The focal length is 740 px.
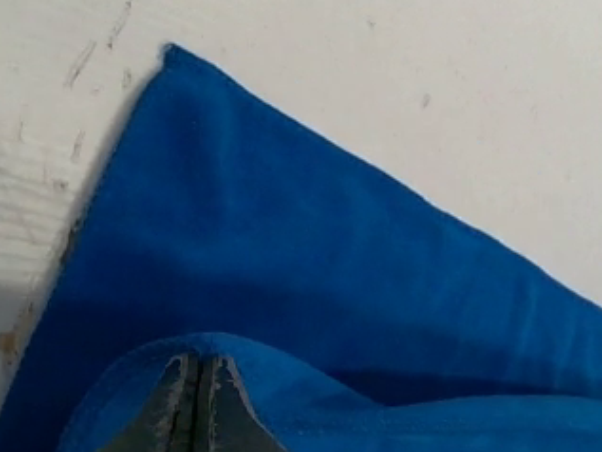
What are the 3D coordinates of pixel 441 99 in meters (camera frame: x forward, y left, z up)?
(0.322, -0.059, 0.054)

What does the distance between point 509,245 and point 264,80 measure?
0.565 feet

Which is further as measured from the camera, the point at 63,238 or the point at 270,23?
the point at 270,23

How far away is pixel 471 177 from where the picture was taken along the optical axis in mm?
342

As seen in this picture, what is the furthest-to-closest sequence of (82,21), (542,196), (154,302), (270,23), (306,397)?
1. (542,196)
2. (306,397)
3. (270,23)
4. (154,302)
5. (82,21)

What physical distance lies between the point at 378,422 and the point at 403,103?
0.131 meters

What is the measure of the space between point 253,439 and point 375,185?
205 mm

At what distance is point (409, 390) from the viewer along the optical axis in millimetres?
322

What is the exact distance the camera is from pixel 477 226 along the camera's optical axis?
0.348 meters

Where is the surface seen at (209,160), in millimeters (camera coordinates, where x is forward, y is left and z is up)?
(239, 30, 21)

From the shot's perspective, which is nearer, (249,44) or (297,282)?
(249,44)

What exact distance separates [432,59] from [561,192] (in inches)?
5.00

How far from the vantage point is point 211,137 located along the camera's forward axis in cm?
23.8

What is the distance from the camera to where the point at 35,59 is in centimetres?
19.8

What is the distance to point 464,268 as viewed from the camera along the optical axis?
0.340 m

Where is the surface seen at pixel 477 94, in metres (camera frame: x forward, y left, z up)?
(0.339, -0.078, 0.059)

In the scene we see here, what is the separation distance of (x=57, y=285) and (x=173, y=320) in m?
0.042

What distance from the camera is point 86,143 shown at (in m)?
0.211

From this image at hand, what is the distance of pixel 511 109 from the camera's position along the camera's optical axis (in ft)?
1.181

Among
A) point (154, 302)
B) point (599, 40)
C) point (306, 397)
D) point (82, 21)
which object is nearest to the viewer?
point (82, 21)

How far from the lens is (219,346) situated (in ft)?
0.813

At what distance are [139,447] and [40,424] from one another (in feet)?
0.418
